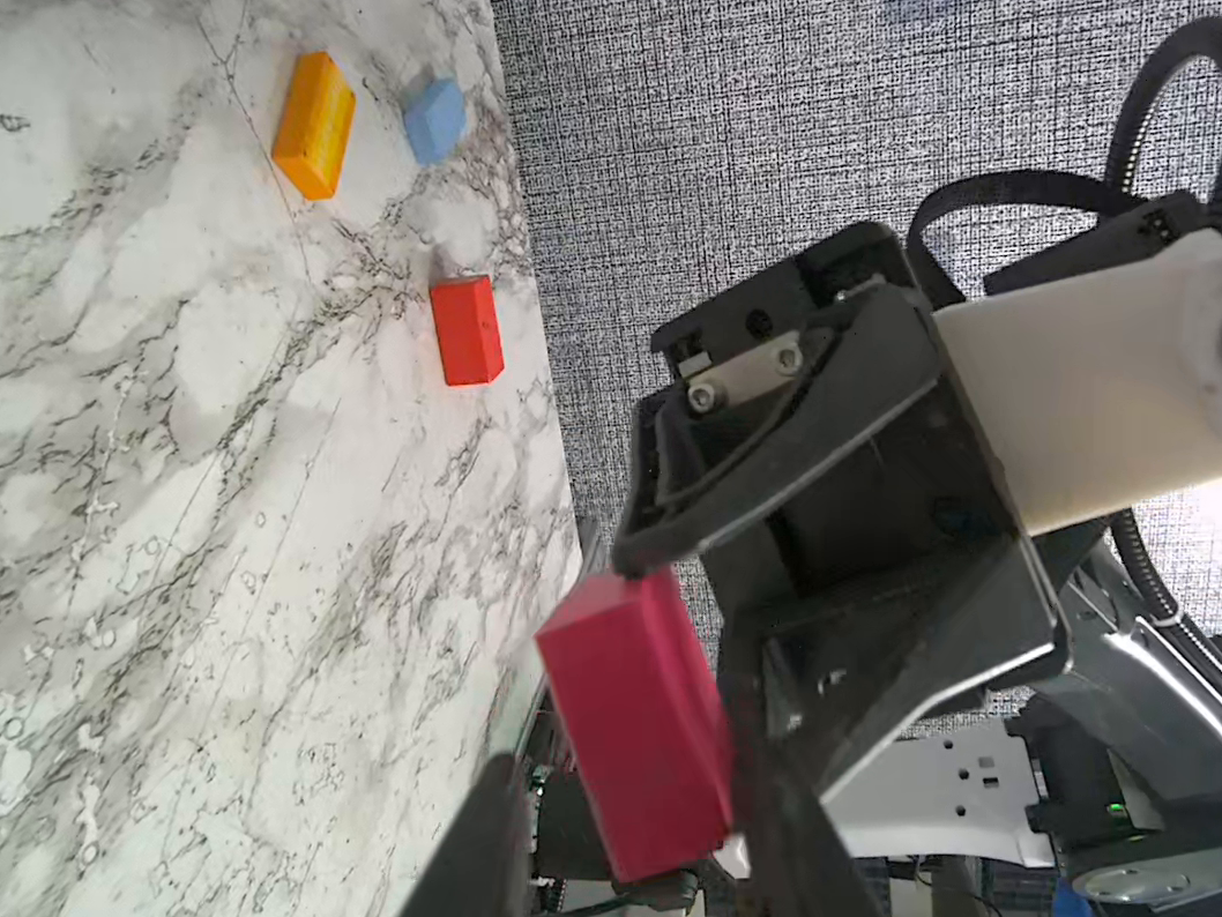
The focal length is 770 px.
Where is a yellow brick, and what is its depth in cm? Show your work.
Pixel: (317, 113)
Opposite edges: (300, 190), (331, 59)
Apparent size = sqrt((331 - 300)^2 + (190 - 59)^2) = 135 px
True size: about 6.1 cm
Distance from the camera = focal length * true size / apparent size = 770 * 6.1 / 135 = 34.8 cm
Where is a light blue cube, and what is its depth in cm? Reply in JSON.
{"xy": [439, 109], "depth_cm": 46.9}
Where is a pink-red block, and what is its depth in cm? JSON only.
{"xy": [624, 657], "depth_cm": 9.7}
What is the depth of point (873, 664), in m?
0.125
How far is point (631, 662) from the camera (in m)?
0.096
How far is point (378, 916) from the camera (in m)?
0.366
